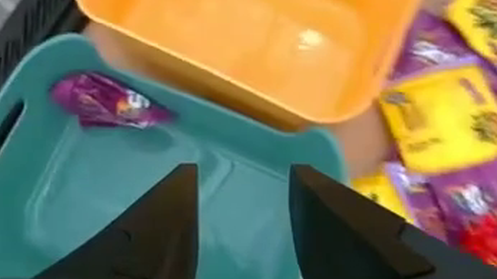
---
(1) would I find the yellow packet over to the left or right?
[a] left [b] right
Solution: b
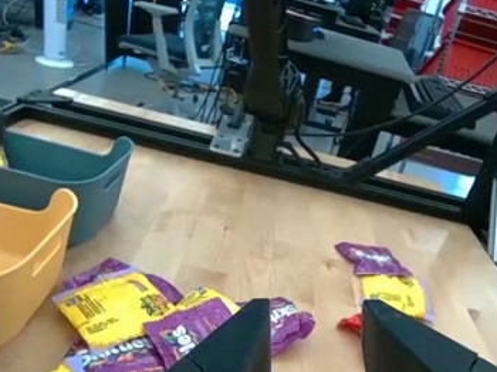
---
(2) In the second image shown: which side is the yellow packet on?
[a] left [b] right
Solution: a
